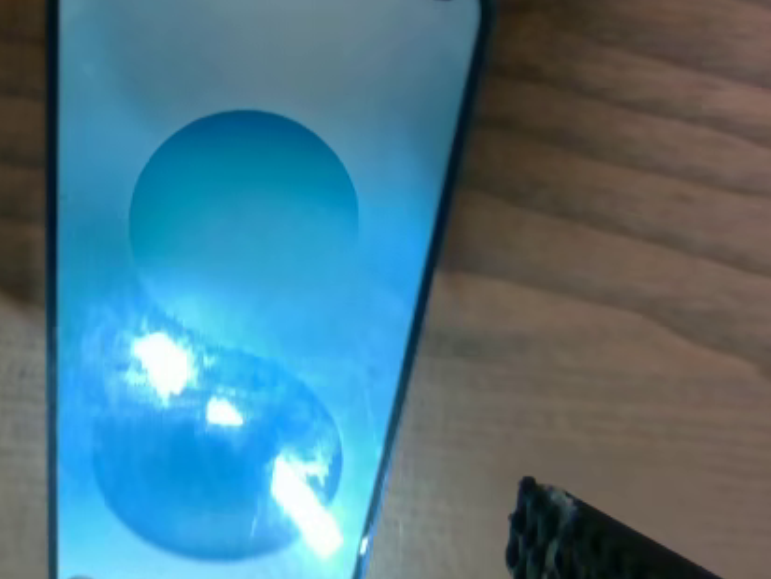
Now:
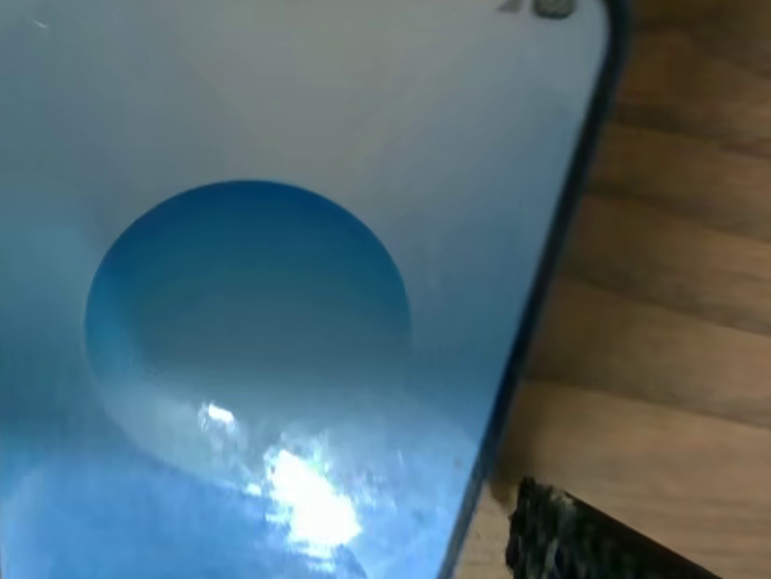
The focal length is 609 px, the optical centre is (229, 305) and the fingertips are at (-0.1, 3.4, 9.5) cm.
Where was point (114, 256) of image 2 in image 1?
[151, 168]
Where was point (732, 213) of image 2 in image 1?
[587, 142]
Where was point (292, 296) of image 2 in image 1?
[275, 197]
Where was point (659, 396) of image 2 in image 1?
[550, 285]
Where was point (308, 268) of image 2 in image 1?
[286, 176]
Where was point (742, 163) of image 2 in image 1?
[589, 105]
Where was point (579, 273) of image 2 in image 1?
[478, 186]
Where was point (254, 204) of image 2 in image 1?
[249, 127]
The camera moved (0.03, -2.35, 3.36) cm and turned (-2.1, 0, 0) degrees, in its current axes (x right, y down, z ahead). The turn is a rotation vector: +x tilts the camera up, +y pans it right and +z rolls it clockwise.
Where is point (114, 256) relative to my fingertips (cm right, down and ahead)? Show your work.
In image 1: (151, 168)
Lens distortion: small
Without the rotation = (151, 168) rotated by (2.1, 0, 0) degrees = (150, 144)
Parallax in y = 144 − 256 = -112 px
Pixels from centre = 144 − 305 = -161 px
Depth = (focal length × move down − pixels from centre × move ahead) / parallax = (609 × (-2.35) − (-161) × 3.36) / (-112) = (-1431.15 − (-540.96)) / (-112) = -890.19 / (-112) = 7.9 cm
Right of the camera = (x − centre x) × depth / focal length = (114 − 229) × 7.9 / 609 = -1.5 cm
Down from the camera = (y − centre y) × depth / focal length = (256 − 305) × 7.9 / 609 = -0.6 cm
Offset = (right, down, depth) − fingertips = (-1.5, -0.6, 7.9) − (-0.1, 3.4, 9.5) = (-1.4, -4.0, -1.6) cm
Would the fingertips close on that exact spot? no
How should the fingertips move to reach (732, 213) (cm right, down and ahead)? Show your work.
In image 1: (587, 142)
Lens distortion: small
Without the rotation = (587, 142) rotated by (2.1, 0, 0) degrees = (591, 118)
Parallax in x = 591 − 732 = -141 px
Pixels from centre = 591 − 229 = 362 px
Depth = (focal length × move right − pixels from centre × move ahead) / parallax = (609 × 0.03 − 362 × 3.36) / (-141) = (18.27 − 1216.32) / (-141) = -1198.05 / (-141) = 8.5 cm
Right of the camera = (x − centre x) × depth / focal length = (732 − 229) × 8.5 / 609 = 7.0 cm
Down from the camera = (y − centre y) × depth / focal length = (213 − 305) × 8.5 / 609 = -1.3 cm
Offset = (right, down, depth) − fingertips = (7.0, -1.3, 8.5) − (-0.1, 3.4, 9.5) = (7.1, -4.7, -1.0) cm
Would the fingertips close on that exact spot? no
